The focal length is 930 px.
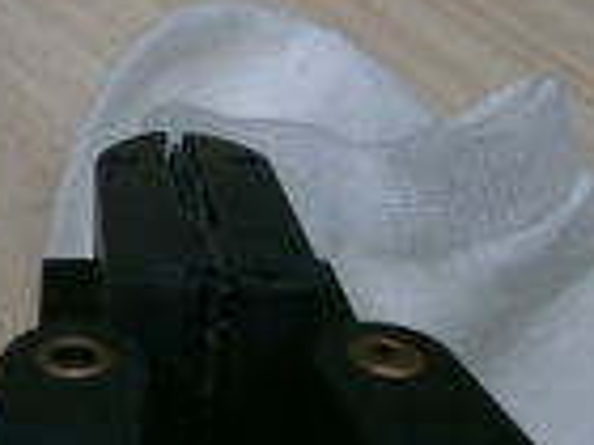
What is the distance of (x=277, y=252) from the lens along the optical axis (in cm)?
7.5

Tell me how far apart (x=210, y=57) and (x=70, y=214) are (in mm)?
37

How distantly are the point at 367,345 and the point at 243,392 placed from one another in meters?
0.010

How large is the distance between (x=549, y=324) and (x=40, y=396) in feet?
0.387

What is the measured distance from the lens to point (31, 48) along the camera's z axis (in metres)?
0.177

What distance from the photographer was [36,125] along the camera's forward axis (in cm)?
17.0

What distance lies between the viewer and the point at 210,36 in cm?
16.1

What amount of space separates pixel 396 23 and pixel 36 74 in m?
0.074

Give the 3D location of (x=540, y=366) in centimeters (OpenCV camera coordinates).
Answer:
(3.7, 2.2, 16.0)

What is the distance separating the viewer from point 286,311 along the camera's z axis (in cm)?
7.2

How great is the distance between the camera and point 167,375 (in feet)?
0.244

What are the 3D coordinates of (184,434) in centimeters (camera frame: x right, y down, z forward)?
(-0.9, 1.7, 7.7)

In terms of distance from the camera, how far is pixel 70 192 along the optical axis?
163 mm

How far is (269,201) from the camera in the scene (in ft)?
0.272

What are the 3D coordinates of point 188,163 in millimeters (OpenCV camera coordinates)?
(-11, -6, 92)

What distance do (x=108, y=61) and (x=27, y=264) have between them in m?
0.046

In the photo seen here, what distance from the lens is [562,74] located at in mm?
197

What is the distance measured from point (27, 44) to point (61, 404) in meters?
0.132
